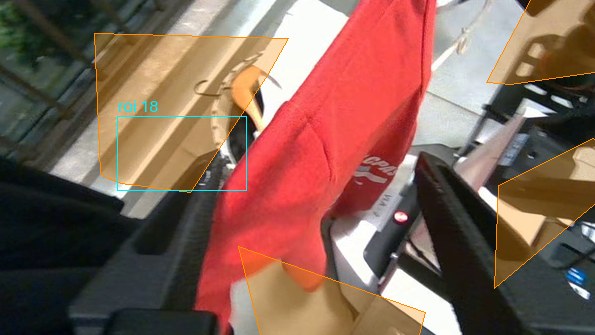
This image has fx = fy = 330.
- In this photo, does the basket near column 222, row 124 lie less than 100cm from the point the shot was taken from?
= yep
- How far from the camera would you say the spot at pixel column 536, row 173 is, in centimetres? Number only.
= 30.8
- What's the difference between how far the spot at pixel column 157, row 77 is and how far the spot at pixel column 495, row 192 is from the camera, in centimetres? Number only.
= 59.3
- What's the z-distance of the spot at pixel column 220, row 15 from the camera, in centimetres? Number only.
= 98.5
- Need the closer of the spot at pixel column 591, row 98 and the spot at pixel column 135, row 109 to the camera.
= spot at pixel column 591, row 98
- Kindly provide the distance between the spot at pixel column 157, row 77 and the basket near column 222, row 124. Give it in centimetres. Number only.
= 27.0
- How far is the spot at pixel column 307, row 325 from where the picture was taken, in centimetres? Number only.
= 93.9
